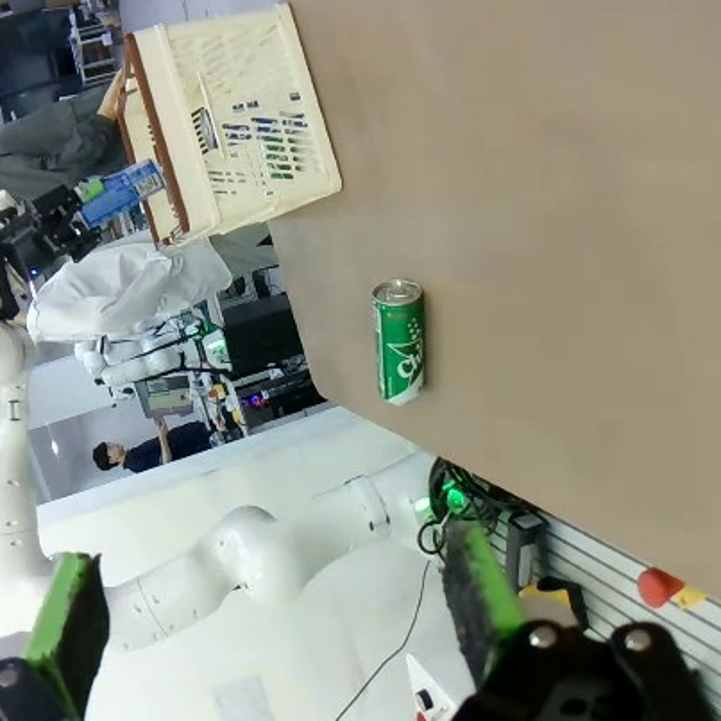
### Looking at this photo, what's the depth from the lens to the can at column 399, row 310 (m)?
0.649 m.

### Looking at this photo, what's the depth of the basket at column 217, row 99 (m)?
0.704 m.

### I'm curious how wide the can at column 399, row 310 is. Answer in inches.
2.0 in.

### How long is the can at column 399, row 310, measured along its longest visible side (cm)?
13.7 cm.

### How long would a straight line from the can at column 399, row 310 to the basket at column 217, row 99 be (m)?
0.329 m.

